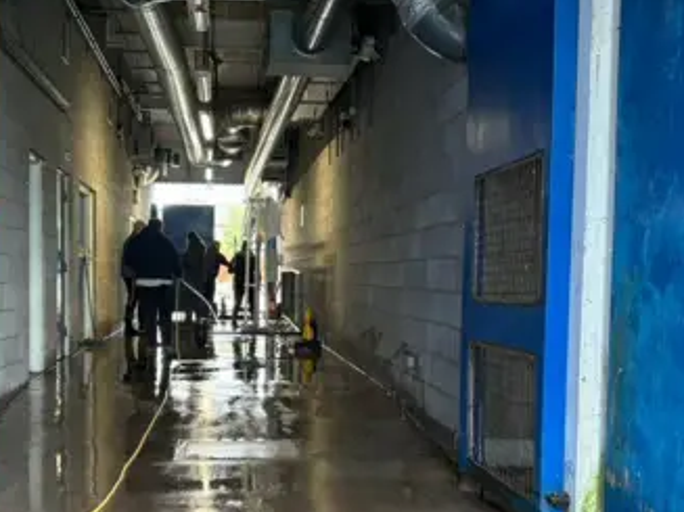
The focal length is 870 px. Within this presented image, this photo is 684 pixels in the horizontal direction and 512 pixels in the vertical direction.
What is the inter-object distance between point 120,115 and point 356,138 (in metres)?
5.96

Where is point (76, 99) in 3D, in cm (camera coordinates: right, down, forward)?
(-301, -177, 985)

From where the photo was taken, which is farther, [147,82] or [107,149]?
[147,82]

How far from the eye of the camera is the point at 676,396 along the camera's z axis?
9.41 ft

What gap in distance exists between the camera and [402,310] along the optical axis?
286 inches

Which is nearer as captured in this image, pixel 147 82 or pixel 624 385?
pixel 624 385

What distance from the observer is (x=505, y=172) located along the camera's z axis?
13.8ft

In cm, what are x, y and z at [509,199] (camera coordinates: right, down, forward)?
(78, -26, 419)

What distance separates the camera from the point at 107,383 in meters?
7.94

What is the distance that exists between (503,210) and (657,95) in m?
1.23

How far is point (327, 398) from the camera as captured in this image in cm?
741

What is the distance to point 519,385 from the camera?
4042mm

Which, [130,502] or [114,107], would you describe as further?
[114,107]

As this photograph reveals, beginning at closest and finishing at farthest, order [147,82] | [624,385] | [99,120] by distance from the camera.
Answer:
[624,385] → [99,120] → [147,82]

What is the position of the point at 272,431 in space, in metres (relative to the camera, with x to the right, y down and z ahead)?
(-0.48, 1.21, 5.86)

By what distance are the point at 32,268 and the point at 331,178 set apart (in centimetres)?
471

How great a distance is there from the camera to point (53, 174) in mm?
8807

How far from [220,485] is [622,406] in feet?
6.83

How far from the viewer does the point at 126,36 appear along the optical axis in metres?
11.9

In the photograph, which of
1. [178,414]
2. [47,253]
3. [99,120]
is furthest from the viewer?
[99,120]

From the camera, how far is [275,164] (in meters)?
18.4

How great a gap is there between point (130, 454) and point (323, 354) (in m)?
6.29

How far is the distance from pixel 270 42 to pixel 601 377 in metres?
5.23
